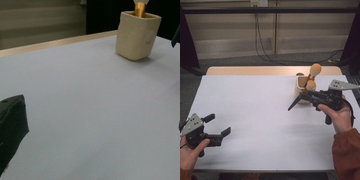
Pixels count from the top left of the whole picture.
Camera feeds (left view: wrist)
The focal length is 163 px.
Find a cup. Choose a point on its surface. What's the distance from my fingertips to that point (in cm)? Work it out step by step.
Where the fingertips would meet: at (101, 101), depth ≈ 11.4 cm
Cup: at (137, 35), depth ≈ 38.9 cm
Forward = object depth - fingertip depth = 38.9 - 11.4 = 27.5 cm
Right of the fingertips ≈ 11.1 cm
Down from the fingertips ≈ -13.8 cm
Distance = sqrt(forward^2 + right^2 + down^2) = sqrt(27.5^2 + 11.1^2 + (-13.8)^2) = 32.7 cm
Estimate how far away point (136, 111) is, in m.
0.268
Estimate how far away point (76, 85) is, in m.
0.315
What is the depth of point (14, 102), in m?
0.078
